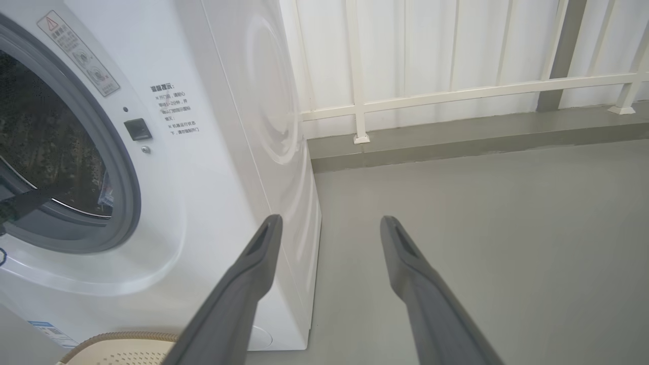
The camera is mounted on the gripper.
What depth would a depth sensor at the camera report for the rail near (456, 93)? 40.5in
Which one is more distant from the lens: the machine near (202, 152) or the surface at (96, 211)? the surface at (96, 211)
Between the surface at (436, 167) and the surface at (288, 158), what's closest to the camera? the surface at (288, 158)
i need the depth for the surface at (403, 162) 41.7in
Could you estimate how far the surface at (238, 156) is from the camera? 10.6in
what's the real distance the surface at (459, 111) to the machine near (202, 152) 48.0in
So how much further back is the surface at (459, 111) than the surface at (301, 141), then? 20.6in
